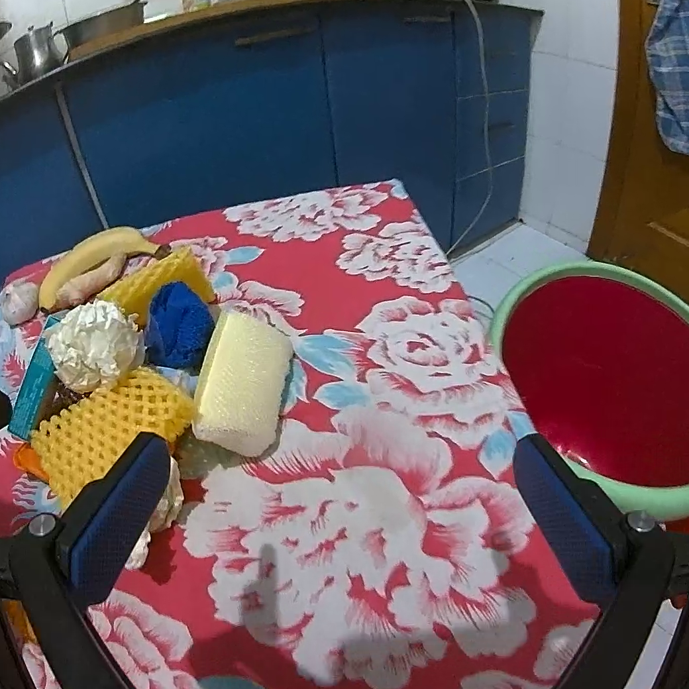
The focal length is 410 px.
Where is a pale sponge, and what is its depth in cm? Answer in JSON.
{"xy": [242, 390], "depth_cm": 21.3}
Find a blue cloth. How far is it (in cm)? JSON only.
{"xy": [179, 324], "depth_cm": 22.7}
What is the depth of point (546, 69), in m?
0.976
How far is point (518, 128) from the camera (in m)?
1.113
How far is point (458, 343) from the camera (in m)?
0.265
